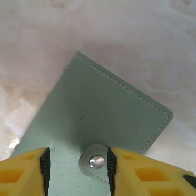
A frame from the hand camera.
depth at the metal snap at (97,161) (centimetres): 11.9
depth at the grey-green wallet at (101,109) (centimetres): 11.9
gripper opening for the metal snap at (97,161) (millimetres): 10
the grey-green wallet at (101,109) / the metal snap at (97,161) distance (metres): 0.034
